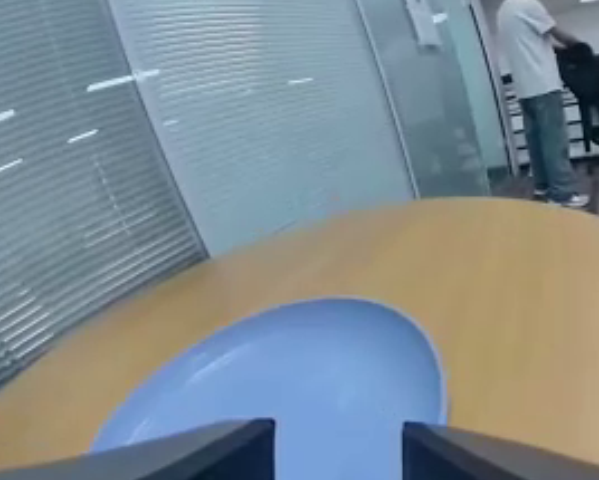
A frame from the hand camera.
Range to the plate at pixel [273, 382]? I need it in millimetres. It's roughly 243 millimetres from the lens.
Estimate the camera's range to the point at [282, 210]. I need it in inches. About 43.7 inches.
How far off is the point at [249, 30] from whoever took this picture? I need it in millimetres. Approximately 1035 millimetres.
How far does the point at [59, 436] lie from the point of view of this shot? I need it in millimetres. Roughly 296 millimetres from the viewpoint.
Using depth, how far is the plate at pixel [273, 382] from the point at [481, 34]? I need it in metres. approx 3.561 metres
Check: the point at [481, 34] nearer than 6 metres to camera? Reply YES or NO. YES
